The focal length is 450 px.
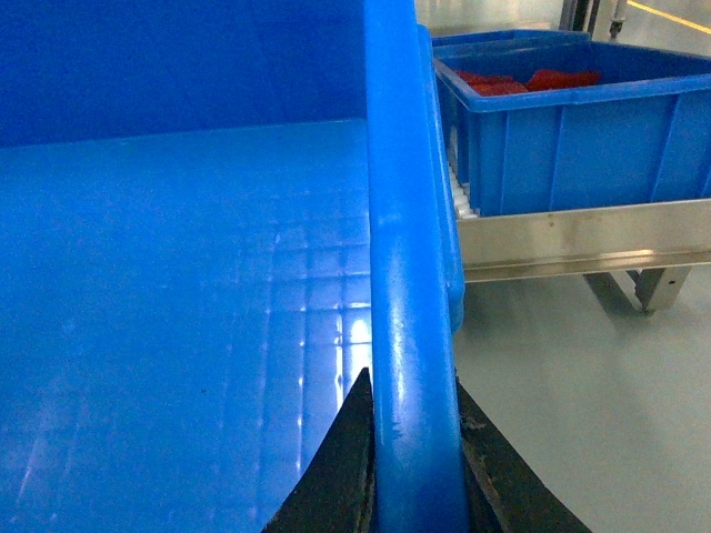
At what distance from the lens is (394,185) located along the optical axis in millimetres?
101

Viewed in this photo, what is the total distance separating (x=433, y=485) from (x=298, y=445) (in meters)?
0.170

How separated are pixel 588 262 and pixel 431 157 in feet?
2.124

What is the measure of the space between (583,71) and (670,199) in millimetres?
421

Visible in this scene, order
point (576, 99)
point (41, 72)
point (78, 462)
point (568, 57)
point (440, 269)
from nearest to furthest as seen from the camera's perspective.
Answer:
point (440, 269), point (78, 462), point (41, 72), point (576, 99), point (568, 57)

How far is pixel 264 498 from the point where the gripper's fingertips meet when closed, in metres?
0.153

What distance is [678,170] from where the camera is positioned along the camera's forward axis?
594mm

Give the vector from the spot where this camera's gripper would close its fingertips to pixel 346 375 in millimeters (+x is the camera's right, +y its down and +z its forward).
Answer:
(-18, 32, 140)

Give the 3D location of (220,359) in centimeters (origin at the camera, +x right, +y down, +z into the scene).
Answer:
(-8.0, 4.8, 25.2)

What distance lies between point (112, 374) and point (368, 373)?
221 mm

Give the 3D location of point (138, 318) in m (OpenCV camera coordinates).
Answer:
(-0.136, 0.027, 0.271)

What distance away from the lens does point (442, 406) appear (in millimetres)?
78

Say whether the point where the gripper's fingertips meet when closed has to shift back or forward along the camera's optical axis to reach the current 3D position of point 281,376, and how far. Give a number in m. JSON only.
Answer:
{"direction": "forward", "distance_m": 0.144}

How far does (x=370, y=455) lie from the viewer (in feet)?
0.261

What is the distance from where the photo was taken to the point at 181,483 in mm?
221

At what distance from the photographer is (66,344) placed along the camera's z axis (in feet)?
0.878

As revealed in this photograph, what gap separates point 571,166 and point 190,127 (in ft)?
1.595

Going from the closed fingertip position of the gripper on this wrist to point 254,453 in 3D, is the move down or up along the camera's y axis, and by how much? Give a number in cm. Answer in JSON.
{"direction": "down", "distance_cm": 6.8}

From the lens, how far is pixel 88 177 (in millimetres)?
321

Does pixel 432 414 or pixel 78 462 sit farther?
pixel 78 462

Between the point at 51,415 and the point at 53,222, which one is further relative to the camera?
the point at 53,222

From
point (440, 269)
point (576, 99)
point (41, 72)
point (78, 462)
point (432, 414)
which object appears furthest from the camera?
point (576, 99)

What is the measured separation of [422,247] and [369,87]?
51mm

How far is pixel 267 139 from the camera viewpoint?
0.320 metres

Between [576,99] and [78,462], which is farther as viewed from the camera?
[576,99]

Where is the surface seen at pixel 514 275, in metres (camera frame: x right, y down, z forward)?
(0.238, 0.002, 0.693)

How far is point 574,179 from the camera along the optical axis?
0.603 m
